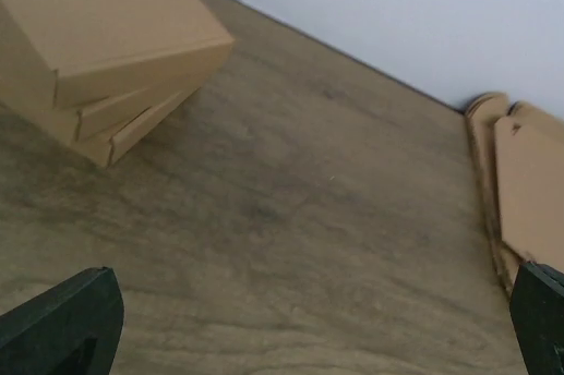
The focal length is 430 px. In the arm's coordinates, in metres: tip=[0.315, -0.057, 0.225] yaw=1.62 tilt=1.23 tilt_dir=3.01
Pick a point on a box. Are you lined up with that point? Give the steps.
Box: pixel (85, 17)
Spot straight below the gripper: below the picture
Error right in the picture ≈ -0.107 m
Error up in the picture ≈ 0.203 m
Picture right, in the arm's axes = (cos(yaw), sin(yaw)) = (cos(1.62), sin(1.62)) = (-0.049, 0.999)
Picture up, in the arm's axes = (-sin(yaw), cos(yaw)) = (-0.999, -0.049)
Move = error right × picture right + error up × picture up = -0.107 × (-0.049, 0.999) + 0.203 × (-0.999, -0.049) = (-0.198, -0.117) m
Goal = tip + move = (0.315, -0.057) + (-0.198, -0.117) = (0.117, -0.174) m
Distance to move = √((-0.198)² + (-0.117)²) = 0.230 m
Lined up (within 0.02 m)? 0.230 ≥ 0.02, so no
